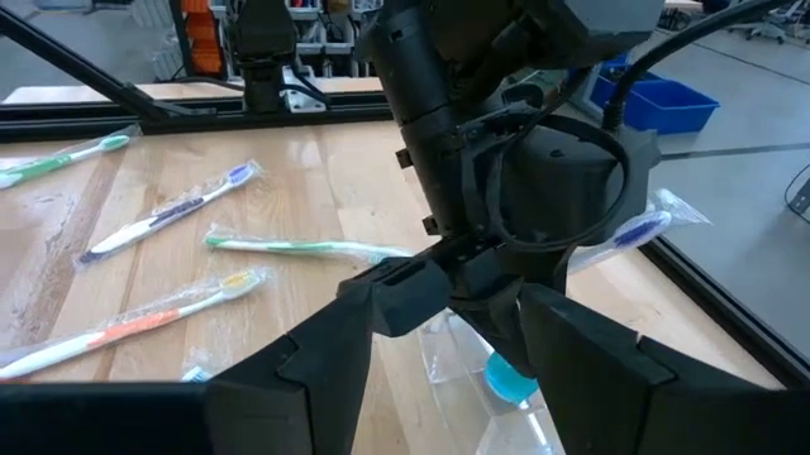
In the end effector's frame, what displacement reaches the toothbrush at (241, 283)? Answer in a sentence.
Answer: Move the gripper 5.8 in left, 4.1 in down and 8.0 in forward.
